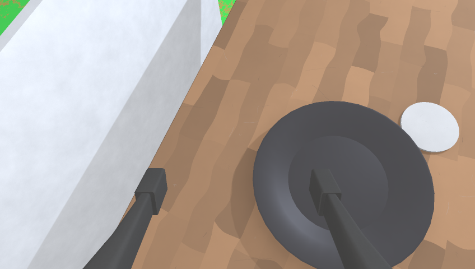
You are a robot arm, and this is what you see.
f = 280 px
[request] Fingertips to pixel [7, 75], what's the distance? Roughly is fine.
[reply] Approx. 44 centimeters.
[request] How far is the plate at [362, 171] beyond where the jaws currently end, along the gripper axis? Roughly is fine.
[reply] Approx. 24 centimeters.
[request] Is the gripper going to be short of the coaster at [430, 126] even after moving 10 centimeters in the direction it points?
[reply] Yes.
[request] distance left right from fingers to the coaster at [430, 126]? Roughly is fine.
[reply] Right 32 centimeters.
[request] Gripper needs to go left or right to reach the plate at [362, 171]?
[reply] Right.
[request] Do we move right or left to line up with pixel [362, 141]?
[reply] Right.
